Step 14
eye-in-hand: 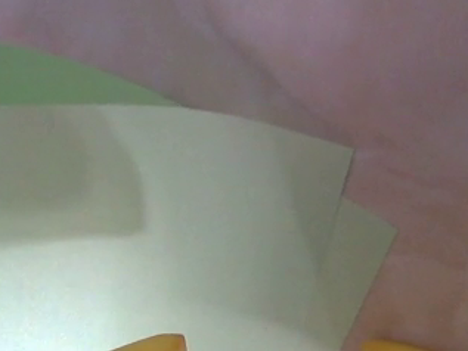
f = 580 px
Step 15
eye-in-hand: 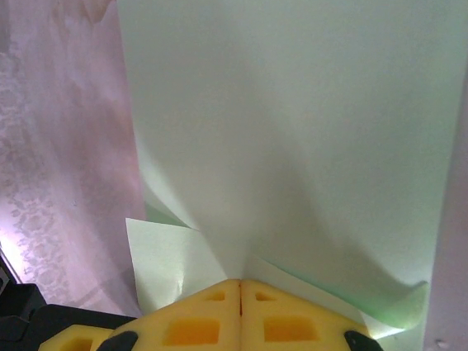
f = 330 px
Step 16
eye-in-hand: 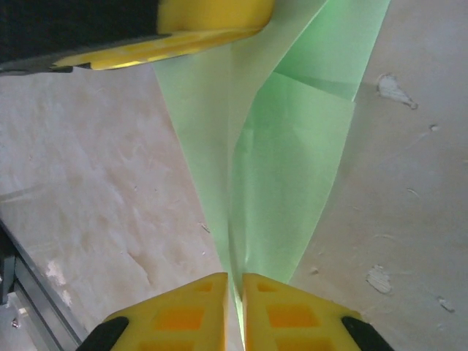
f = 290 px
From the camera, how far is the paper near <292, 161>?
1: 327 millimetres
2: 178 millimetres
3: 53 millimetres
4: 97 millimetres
4
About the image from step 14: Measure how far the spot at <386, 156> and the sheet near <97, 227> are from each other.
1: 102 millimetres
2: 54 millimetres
2
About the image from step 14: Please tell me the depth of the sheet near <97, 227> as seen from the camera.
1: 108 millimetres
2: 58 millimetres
1
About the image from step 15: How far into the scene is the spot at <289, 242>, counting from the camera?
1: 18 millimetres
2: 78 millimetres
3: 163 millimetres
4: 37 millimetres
2
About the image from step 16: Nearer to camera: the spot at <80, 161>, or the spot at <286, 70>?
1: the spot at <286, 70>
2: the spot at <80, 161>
1
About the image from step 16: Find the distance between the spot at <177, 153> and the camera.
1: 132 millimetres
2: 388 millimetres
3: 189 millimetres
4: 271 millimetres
1
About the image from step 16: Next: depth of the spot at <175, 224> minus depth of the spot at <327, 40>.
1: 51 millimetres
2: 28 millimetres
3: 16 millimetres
1
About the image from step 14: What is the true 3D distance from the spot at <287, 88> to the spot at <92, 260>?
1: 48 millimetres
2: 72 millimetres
1
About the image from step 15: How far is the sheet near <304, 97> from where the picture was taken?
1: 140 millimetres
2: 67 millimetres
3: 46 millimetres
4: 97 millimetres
2
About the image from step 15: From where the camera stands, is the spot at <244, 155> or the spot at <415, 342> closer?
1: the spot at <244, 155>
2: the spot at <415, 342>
2
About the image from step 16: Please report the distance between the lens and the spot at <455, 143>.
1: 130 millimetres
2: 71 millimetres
2
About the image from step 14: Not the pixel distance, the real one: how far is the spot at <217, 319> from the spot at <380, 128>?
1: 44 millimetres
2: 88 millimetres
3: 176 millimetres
1
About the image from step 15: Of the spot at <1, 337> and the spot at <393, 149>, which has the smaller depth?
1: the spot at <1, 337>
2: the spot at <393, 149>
2
